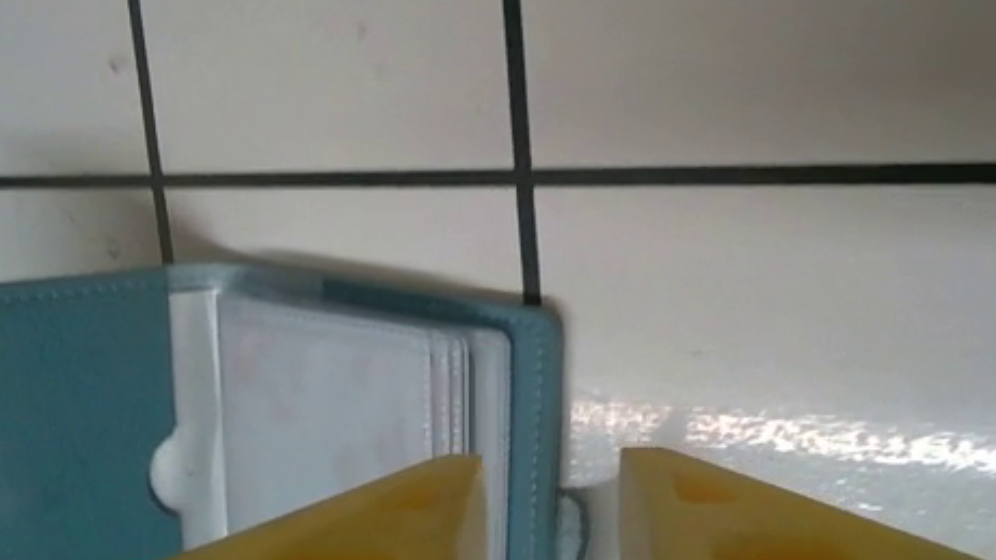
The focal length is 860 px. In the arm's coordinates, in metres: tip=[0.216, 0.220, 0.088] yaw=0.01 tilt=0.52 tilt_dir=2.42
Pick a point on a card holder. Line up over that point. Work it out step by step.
Card holder: pixel (27, 485)
Spot straight below the gripper: (706, 310)
Offset right in the image: about -0.144 m
Offset up in the image: about -0.044 m
Image right, in the arm's axes = (cos(yaw), sin(yaw)) = (cos(0.01), sin(0.01)) = (1.000, 0.010)
Image up, in the arm's axes = (-sin(yaw), cos(yaw)) = (-0.010, 1.000)
Move = offset right * image right + offset up * image up = -0.144 * (1.000, 0.010) + (-0.044) * (-0.010, 1.000) = (-0.144, -0.045) m
Goal = tip + move = (0.216, 0.220) + (-0.144, -0.045) = (0.072, 0.175) m
Distance to move = sqrt((-0.144)^2 + (-0.045)^2) = 0.151 m
Lined up before the move (within 0.02 m)? 0.151 >= 0.02, so no
